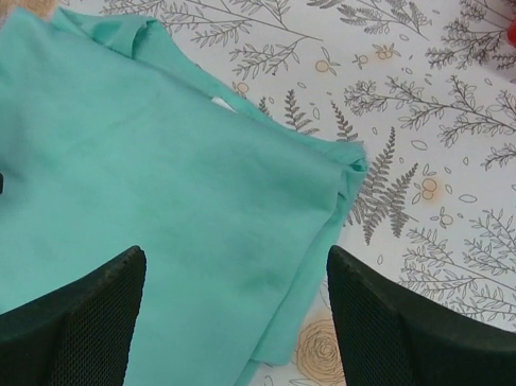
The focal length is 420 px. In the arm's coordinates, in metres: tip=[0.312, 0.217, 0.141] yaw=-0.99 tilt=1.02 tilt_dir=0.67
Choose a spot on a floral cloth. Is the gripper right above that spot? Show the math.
Floral cloth: at (376, 40)
Going straight down, the gripper lands at: (261, 257)
Error right in the image ≈ 0.077 m
Error up in the image ≈ 0.146 m
Image right, in the arm's axes = (cos(yaw), sin(yaw)) = (cos(-0.99), sin(-0.99)) = (0.549, -0.836)
Image up, in the arm's axes = (-sin(yaw), cos(yaw)) = (0.836, 0.549)
Move = error right × image right + error up × image up = 0.077 × (0.549, -0.836) + 0.146 × (0.836, 0.549) = (0.164, 0.016) m
New position = tip + move = (0.312, 0.217) + (0.164, 0.016) = (0.476, 0.233) m
Distance to move = √(0.164² + 0.016²) = 0.165 m
Lined up (within 0.02 m)? 0.165 ≥ 0.02, so no
